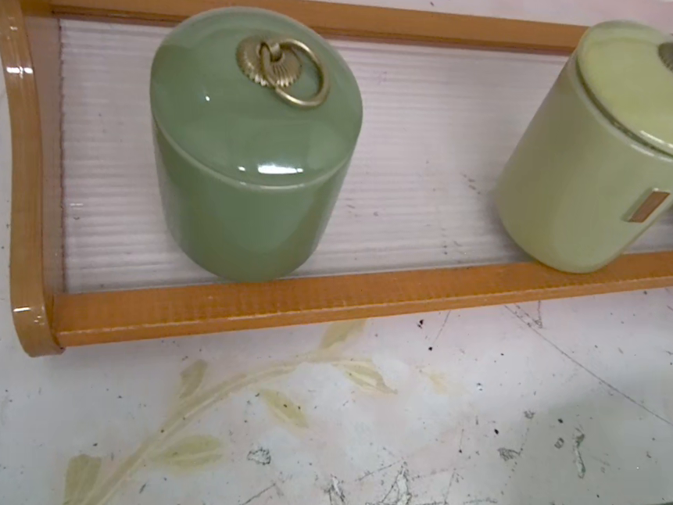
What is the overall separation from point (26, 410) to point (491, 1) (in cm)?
39.2

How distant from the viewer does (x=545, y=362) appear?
0.28 meters

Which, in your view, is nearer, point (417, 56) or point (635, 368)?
point (635, 368)

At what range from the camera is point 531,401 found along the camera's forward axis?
266mm

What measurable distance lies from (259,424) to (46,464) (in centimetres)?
8.5

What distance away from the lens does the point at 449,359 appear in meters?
0.27

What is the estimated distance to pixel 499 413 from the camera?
259mm

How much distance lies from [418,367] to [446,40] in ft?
0.67

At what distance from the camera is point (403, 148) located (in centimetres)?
32.4

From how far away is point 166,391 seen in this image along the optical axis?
0.757ft

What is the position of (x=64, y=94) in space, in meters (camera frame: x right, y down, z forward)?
(-0.137, -0.072, 0.288)

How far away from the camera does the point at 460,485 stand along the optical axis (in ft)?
0.78

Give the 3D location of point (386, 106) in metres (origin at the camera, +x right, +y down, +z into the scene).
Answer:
(0.032, -0.080, 0.334)

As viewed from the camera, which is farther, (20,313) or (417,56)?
(417,56)

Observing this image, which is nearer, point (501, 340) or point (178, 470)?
point (178, 470)

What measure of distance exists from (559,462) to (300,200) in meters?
0.18

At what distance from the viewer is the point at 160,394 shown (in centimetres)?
22.9

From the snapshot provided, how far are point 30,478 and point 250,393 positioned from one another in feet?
0.30

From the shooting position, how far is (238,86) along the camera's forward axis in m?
0.18

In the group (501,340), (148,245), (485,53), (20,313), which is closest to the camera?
(20,313)

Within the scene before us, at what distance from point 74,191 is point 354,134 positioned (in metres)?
0.15

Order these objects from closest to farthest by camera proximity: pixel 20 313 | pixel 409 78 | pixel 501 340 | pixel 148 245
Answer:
pixel 20 313 < pixel 148 245 < pixel 501 340 < pixel 409 78

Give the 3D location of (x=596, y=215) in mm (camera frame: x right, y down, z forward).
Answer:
(122, -15, 245)
